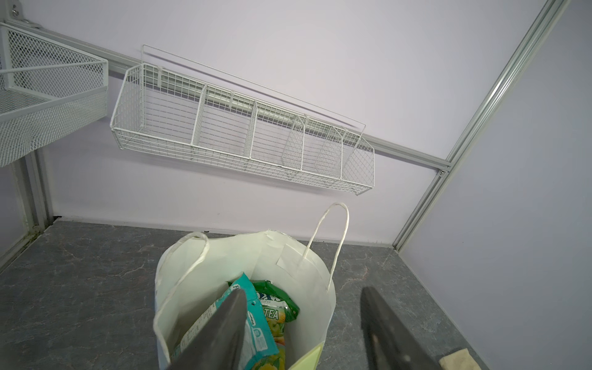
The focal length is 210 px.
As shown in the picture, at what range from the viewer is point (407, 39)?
0.55 metres

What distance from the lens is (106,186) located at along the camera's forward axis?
533 millimetres

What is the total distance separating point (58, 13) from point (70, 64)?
15.9 centimetres

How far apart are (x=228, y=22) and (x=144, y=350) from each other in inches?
23.69

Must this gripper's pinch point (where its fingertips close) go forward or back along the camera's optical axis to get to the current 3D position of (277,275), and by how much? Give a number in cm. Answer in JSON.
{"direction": "forward", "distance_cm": 25.7}

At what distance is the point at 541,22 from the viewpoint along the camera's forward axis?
2.040 ft

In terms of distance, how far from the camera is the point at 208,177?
0.60 meters

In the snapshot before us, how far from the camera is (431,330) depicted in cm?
61.3

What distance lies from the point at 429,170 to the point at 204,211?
0.83m

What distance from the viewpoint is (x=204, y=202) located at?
62.9 centimetres

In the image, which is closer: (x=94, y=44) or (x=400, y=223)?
(x=94, y=44)

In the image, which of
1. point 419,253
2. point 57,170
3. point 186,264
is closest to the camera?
point 186,264

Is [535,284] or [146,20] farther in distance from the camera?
[535,284]

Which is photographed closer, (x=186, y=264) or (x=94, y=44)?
(x=186, y=264)

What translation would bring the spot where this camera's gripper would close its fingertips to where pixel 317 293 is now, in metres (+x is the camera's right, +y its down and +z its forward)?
(0.026, 0.097, 0.202)

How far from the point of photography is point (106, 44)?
40.3 cm

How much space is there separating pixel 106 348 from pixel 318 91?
64.7 cm

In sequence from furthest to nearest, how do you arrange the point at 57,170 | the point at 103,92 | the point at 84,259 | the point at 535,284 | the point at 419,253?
the point at 419,253, the point at 535,284, the point at 57,170, the point at 84,259, the point at 103,92

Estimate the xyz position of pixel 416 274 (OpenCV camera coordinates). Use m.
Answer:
(0.496, 0.370, 0.889)

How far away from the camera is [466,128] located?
766mm

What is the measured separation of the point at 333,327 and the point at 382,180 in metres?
0.49

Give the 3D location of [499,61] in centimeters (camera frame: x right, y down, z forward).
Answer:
(63.9, -36.3, 66.7)

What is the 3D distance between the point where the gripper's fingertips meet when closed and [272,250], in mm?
256

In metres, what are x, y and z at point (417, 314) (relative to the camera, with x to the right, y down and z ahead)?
(0.367, 0.385, 0.649)

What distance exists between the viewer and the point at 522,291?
0.60m

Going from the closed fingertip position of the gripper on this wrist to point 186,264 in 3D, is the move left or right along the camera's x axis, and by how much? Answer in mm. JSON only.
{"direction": "left", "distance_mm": 149}

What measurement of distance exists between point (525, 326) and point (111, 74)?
1179mm
